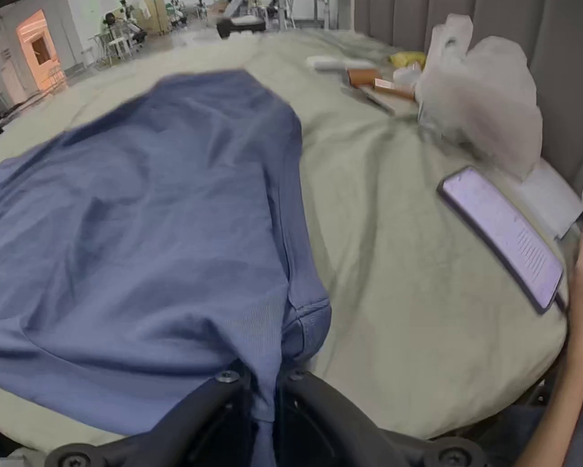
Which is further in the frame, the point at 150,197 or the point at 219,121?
the point at 219,121

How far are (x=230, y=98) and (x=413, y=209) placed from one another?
0.912 ft

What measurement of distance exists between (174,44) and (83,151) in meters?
5.236

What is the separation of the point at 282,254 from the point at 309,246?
1.9cm

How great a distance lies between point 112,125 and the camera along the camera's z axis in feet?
1.006

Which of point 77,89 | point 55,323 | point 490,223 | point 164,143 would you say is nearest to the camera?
point 55,323

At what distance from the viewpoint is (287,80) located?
39.5 cm

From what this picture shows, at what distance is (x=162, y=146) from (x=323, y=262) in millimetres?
226

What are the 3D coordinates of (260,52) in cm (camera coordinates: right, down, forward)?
(-6.8, -47.0, 55.5)

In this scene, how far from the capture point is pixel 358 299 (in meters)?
0.165

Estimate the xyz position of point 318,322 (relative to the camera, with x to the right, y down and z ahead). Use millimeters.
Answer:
(16, 49, 136)

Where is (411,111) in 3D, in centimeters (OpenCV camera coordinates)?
(18.5, -18.5, 33.8)

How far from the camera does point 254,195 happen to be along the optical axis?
196mm

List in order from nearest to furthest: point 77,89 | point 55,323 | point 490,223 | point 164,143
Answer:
point 55,323, point 490,223, point 164,143, point 77,89

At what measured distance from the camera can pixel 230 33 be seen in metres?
2.905

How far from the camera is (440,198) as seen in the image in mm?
225

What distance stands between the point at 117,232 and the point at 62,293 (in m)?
0.069

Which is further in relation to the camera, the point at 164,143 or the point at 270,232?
the point at 164,143

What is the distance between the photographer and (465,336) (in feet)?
0.479

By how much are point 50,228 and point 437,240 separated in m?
0.358

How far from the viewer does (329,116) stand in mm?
310

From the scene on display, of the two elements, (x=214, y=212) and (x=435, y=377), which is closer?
(x=435, y=377)

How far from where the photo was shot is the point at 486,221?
0.671 ft
